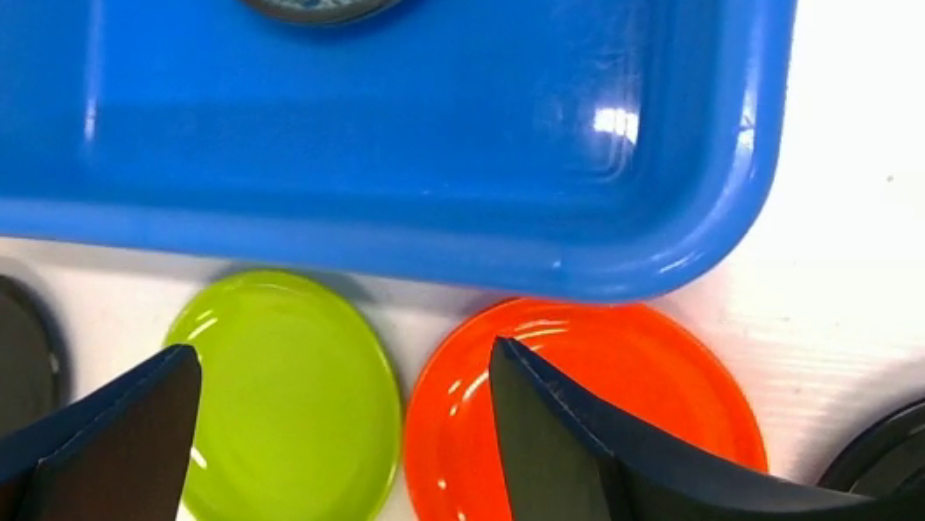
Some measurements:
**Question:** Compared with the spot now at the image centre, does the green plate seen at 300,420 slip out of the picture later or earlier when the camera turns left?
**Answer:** later

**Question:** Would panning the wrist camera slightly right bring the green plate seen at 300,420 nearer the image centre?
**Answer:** no

